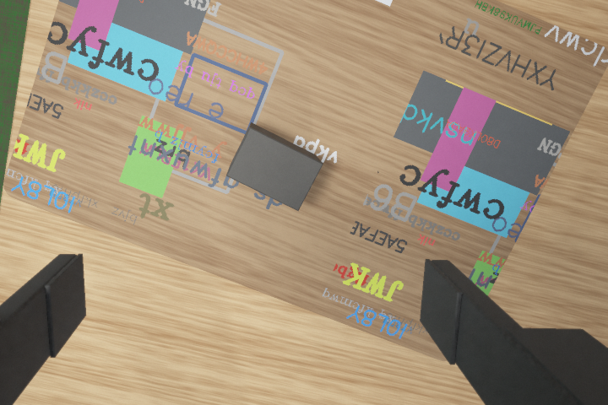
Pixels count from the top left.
**Question:** distance left right from fingers to the block at (274, 167)?
**Answer:** 0.014 meters right

**Question:** Still short of the block at (274, 167) after the jaws advance 0.35 meters straight ahead? Answer yes or no.
**Answer:** no

**Question:** What left-right shift would put the TCP in line with the spot at (79, 170)?
**Answer:** 0.148 meters left

**Question:** How far does the hand have to reach forward to get level with the spot at (79, 170)?
**Answer:** 0.294 meters

**Question:** My fingers vs the spot at (257, 401): how far apart, left to right?
**Answer:** 0.003 meters right

**Question:** From the jaws, how far left or right is the spot at (92, 394)?
**Answer:** 0.151 meters left

**Question:** For the spot at (257, 401), give the up-or-down offset from the gripper's boresight in the wrist image.
**Answer:** 0.228 meters down

